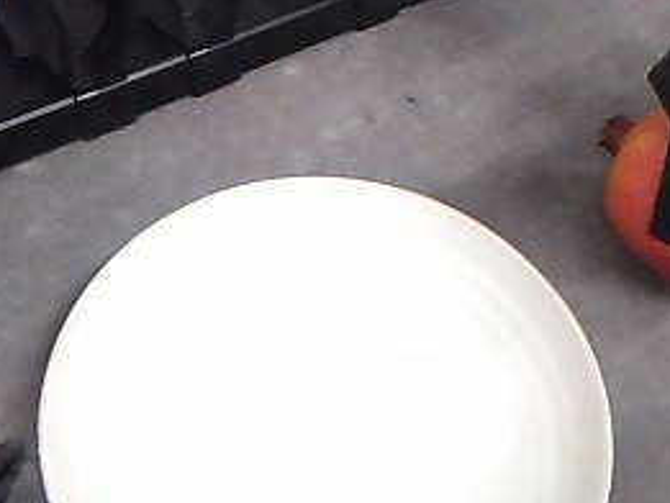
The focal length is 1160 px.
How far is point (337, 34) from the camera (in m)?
0.565
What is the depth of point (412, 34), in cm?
57.5
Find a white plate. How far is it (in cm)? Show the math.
Position in the image: (327, 452)
Opposite edges: (42, 443), (609, 443)
Span in the image = 609 - 42 = 567 px
True span ≈ 20.4 cm
Depth = focal length * true span / span in the image = 1160 * 20.4 / 567 = 41.7 cm
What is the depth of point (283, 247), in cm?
47.3
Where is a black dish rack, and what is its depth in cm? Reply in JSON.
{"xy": [206, 3], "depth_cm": 51.3}
